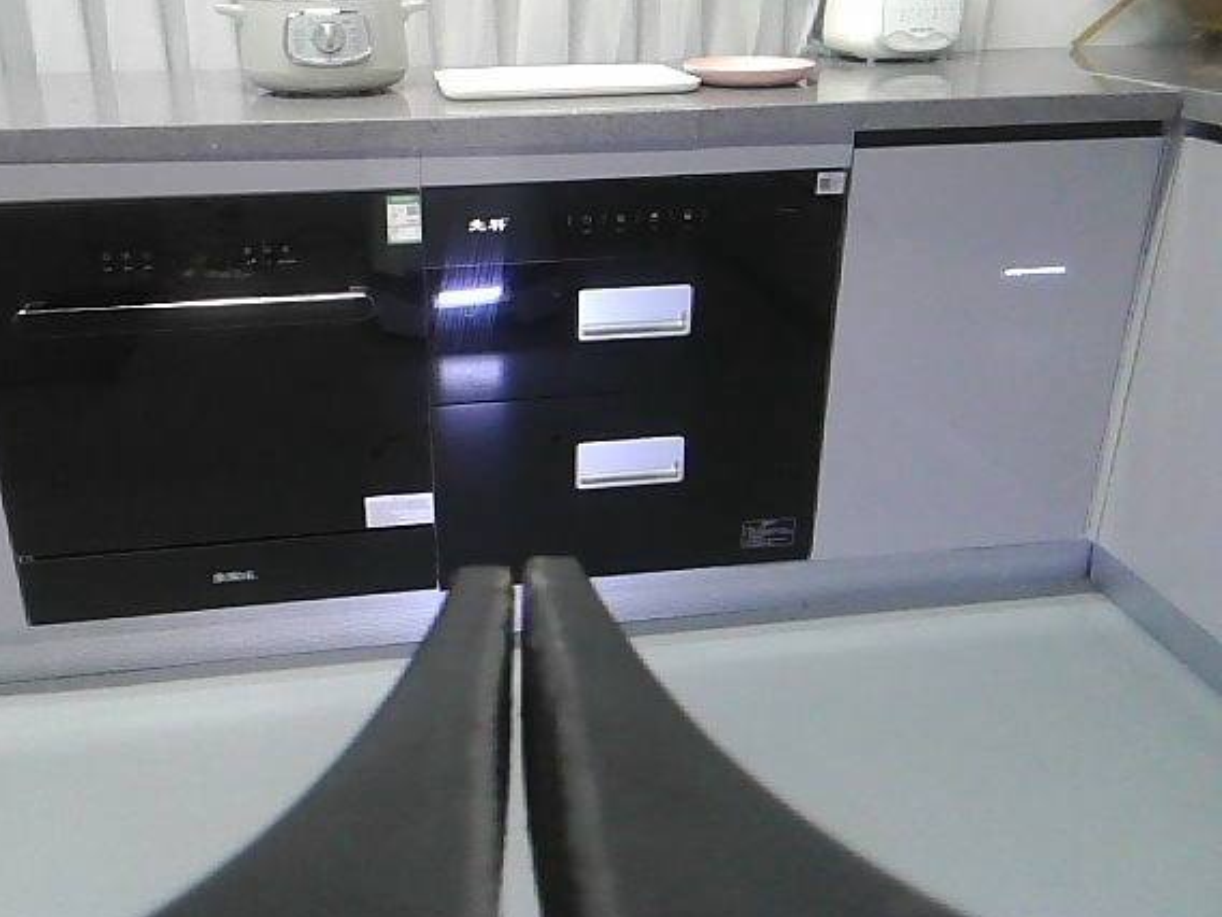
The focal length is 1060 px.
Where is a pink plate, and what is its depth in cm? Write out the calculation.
Pixel: (736, 72)
Edge pixels: (689, 72), (810, 72)
Size in the image = 810 - 689 = 121 px
Physical size ≈ 17.5 cm
Depth = focal length × physical size / size in the image = 1060 × 17.5 / 121 = 153.3 cm
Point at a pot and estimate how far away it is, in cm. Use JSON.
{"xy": [334, 44], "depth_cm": 148.0}
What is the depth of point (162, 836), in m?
1.316
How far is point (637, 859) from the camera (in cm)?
6.4
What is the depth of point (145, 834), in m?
1.320
